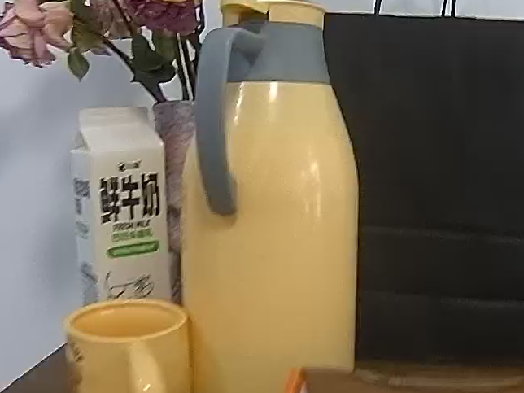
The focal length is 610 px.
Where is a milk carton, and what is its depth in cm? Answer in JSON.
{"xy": [120, 179], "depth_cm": 51.0}
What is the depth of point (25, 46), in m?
0.430
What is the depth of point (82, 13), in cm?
52.2
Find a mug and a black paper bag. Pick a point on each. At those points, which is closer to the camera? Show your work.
Mug: pixel (128, 348), depth ~ 39.5 cm
Black paper bag: pixel (440, 98), depth ~ 53.7 cm
Comparison: 39.5 < 53.7
Closer to the camera: mug
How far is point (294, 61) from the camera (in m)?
0.427
